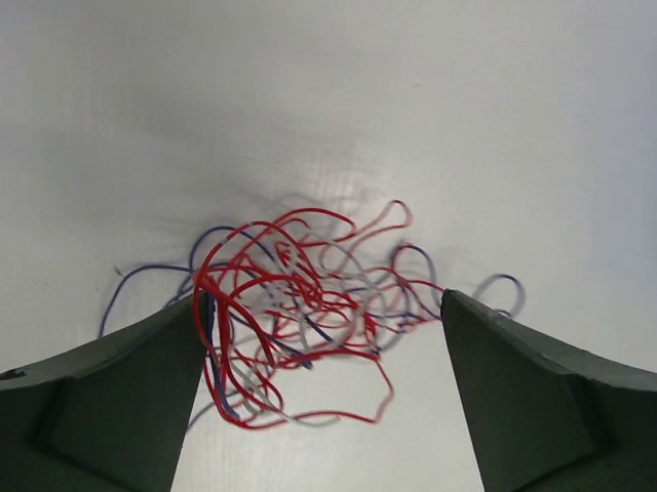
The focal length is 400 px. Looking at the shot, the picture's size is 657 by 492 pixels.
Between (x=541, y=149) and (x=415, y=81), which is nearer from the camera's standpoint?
(x=415, y=81)

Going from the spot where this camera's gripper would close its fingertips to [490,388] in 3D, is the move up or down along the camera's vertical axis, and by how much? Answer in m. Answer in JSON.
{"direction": "down", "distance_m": 0.019}

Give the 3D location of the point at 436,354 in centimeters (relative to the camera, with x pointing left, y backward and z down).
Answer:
(-6.9, -26.4, 6.7)

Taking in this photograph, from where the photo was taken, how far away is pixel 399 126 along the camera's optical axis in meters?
0.216

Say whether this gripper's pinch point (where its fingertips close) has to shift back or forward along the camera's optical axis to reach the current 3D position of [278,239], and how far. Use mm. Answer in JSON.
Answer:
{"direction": "forward", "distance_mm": 65}

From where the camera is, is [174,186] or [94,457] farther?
[174,186]

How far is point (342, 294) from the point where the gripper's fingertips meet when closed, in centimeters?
8.5

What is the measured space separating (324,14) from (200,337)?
0.521ft

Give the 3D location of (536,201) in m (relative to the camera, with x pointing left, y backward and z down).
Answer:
(-0.129, -0.252, -0.032)

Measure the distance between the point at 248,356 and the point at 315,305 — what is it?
0.156ft

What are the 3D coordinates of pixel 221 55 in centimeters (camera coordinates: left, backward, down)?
(5.1, -18.5, -9.1)

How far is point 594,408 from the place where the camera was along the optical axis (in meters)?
0.063

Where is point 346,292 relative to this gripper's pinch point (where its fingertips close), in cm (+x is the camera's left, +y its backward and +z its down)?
(-1.1, -8.5, 0.6)

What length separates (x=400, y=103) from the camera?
0.213m

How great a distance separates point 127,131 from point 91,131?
1.5 cm

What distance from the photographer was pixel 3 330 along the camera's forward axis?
192 mm

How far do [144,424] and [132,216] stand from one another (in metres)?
0.125

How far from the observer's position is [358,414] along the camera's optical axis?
0.856 feet

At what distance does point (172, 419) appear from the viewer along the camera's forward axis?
112 millimetres

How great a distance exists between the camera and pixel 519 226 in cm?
25.4

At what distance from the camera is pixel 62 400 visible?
67 mm

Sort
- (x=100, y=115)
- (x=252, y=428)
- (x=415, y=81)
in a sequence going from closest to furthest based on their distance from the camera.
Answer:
(x=100, y=115), (x=415, y=81), (x=252, y=428)

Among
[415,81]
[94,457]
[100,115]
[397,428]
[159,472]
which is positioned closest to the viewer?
[94,457]

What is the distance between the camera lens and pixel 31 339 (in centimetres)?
19.7

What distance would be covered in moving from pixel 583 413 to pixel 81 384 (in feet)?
0.286

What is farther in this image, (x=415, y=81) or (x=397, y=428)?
(x=397, y=428)

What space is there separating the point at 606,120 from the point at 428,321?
0.552ft
